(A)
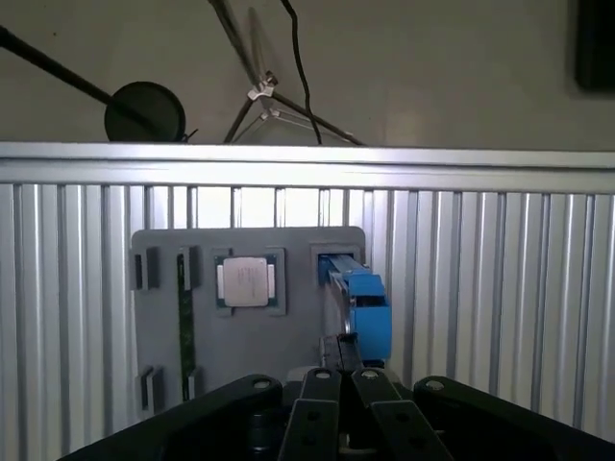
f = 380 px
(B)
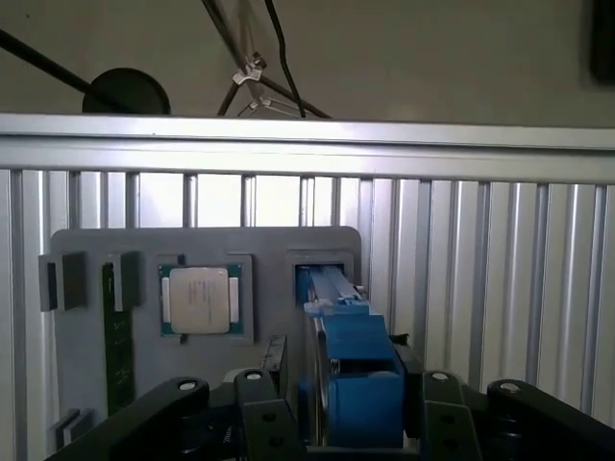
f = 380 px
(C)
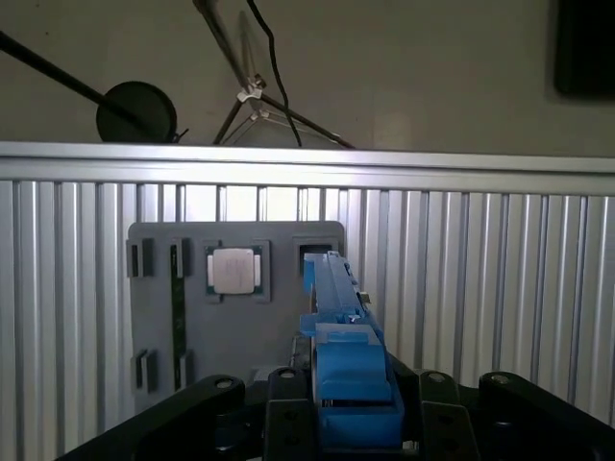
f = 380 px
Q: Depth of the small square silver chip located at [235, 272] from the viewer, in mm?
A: From where the picture was taken, the small square silver chip located at [235, 272] is about 352 millimetres away.
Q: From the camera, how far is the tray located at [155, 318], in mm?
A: Looking through the camera, the tray located at [155, 318] is about 366 millimetres away.
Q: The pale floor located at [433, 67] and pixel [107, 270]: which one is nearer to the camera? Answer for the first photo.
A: Looking at the pale floor located at [433, 67] and pixel [107, 270], the camera sits closer to pixel [107, 270].
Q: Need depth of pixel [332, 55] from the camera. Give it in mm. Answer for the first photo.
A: The camera sees pixel [332, 55] at a depth of 1146 millimetres.
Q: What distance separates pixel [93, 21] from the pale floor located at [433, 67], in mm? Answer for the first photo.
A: Measured point to point, pixel [93, 21] and the pale floor located at [433, 67] are 1048 millimetres apart.
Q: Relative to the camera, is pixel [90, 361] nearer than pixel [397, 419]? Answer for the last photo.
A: nope
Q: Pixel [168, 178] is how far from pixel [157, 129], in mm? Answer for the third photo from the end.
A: The Euclidean distance from pixel [157, 129] to pixel [168, 178] measures 883 millimetres.
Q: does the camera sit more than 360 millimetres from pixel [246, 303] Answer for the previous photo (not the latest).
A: nope
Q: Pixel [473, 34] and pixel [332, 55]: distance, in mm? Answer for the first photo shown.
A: The distance from pixel [473, 34] to pixel [332, 55] is 433 millimetres.
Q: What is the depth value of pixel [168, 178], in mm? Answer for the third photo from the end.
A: The distance from the camera to pixel [168, 178] comes out to 340 millimetres.
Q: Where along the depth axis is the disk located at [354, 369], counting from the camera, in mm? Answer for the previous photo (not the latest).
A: The range from the camera to the disk located at [354, 369] is 113 millimetres.
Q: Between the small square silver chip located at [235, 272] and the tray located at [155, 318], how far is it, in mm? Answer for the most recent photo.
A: The estimated distance from the small square silver chip located at [235, 272] to the tray located at [155, 318] is 94 millimetres.
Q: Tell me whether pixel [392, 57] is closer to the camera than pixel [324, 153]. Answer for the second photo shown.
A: nope
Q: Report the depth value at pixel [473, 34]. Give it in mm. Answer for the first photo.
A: The z-distance from the camera to pixel [473, 34] is 1145 millimetres.
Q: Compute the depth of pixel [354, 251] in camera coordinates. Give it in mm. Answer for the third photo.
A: Relative to the camera, pixel [354, 251] sits at a depth of 373 millimetres.
